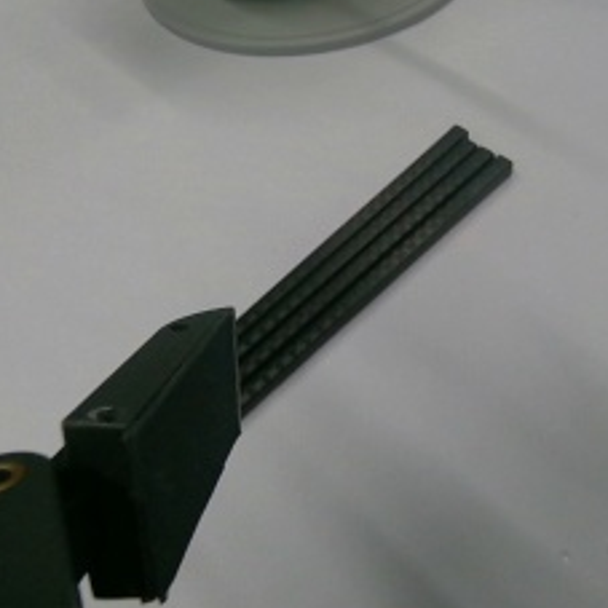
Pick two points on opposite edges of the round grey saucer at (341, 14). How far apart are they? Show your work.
Real span ≈ 11.5 cm
Edges: (156, 17), (424, 17)
Span in pixels = 424 − 156 = 268 px
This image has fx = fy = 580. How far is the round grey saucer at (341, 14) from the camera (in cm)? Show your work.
Depth = focal length × real span / span in pixels = 580 × 11.5 / 268 = 24.9 cm
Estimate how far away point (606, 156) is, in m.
0.194
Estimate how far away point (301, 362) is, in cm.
16.1
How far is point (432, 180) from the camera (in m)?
0.187
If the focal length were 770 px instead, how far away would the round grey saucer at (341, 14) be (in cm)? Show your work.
Depth = focal length × real span / span in pixels = 770 × 11.5 / 268 = 33.0 cm
